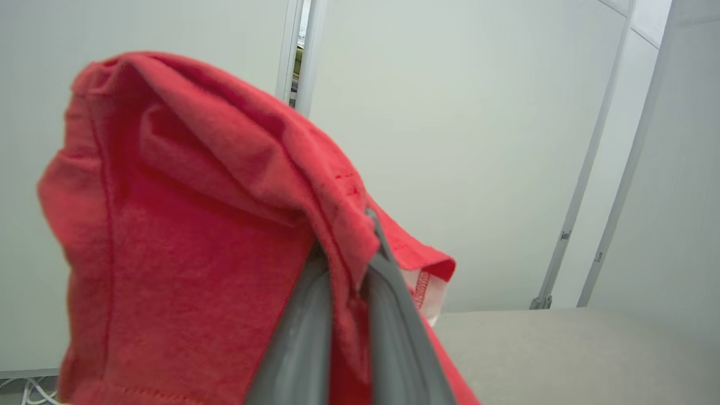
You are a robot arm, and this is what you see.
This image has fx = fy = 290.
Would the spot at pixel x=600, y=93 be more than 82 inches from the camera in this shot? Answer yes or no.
No
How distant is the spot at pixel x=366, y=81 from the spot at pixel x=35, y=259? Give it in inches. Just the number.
30.5
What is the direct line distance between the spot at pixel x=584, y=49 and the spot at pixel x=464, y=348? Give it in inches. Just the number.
39.5
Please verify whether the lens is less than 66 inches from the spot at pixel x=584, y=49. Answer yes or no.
Yes
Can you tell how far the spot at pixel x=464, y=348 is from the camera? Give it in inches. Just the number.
19.1
